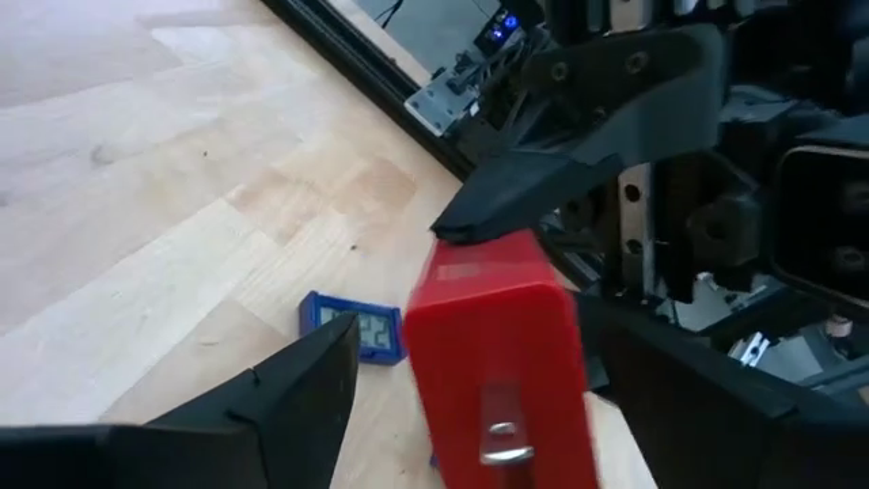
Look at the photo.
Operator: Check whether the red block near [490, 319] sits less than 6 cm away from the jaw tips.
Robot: Yes.
